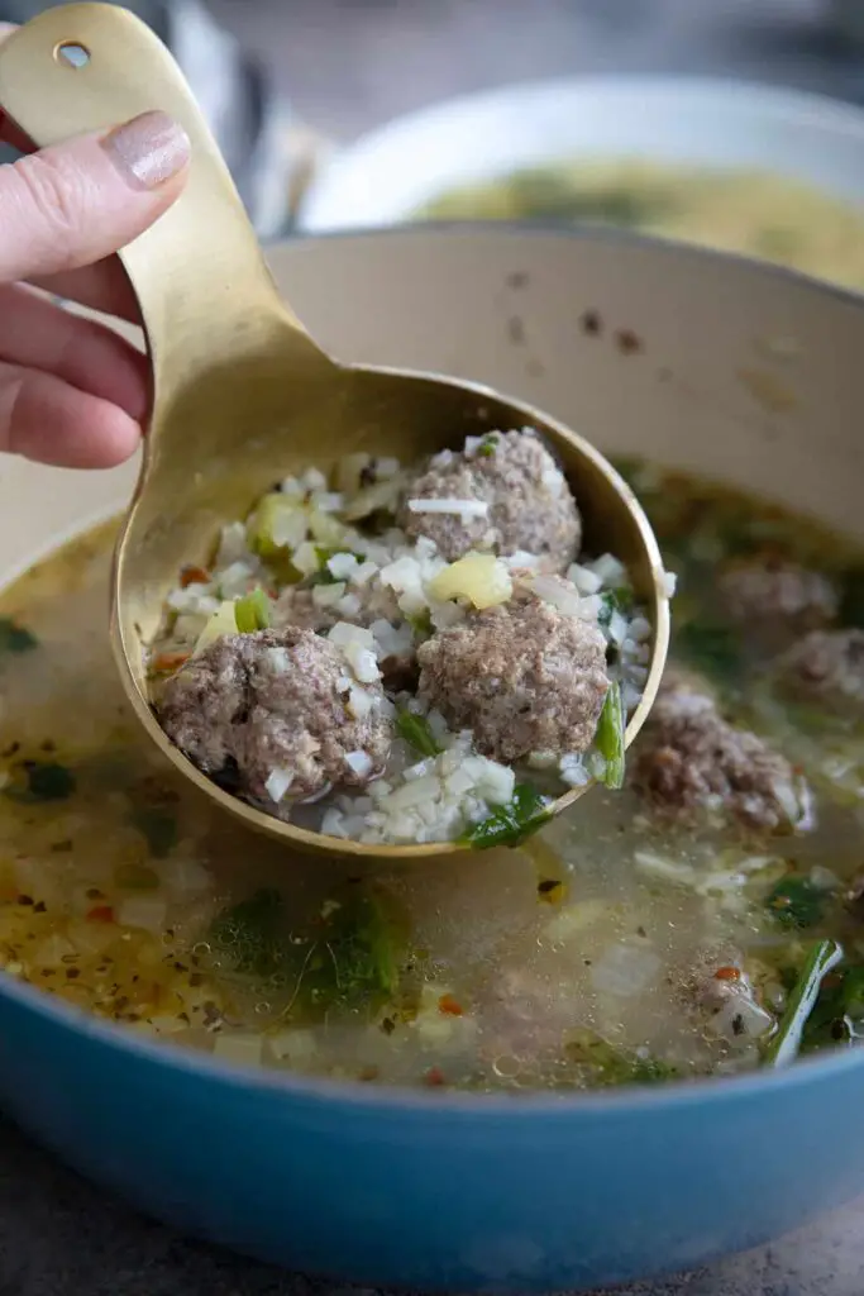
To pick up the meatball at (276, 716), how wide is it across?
About 4 cm, judging by the image.
